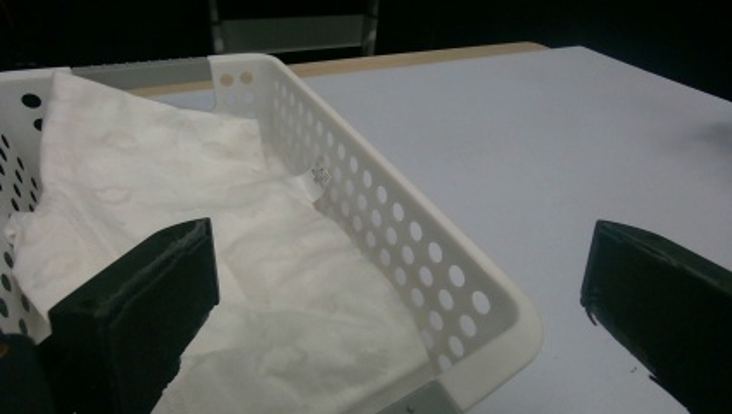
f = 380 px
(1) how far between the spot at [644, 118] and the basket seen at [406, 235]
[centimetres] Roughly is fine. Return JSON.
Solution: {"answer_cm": 45}
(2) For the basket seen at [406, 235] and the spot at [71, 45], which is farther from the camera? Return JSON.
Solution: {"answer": "spot at [71, 45]"}
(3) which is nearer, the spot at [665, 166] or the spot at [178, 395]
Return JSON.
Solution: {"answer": "spot at [178, 395]"}
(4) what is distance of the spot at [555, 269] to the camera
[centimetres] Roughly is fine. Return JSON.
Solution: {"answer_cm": 25}
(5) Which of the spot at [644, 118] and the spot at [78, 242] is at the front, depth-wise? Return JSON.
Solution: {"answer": "spot at [78, 242]"}
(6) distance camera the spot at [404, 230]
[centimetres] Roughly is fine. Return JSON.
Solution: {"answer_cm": 17}
